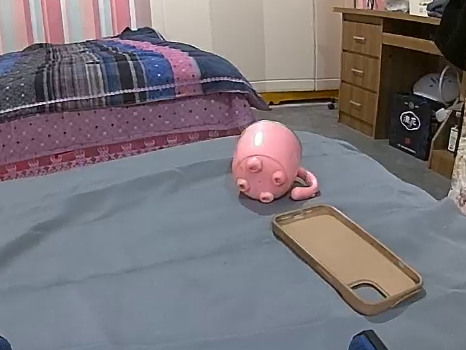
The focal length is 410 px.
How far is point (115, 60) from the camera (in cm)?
128.6
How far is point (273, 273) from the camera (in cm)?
33.0
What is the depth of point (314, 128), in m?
2.283
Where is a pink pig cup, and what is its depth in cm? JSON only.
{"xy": [268, 155], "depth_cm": 42.0}
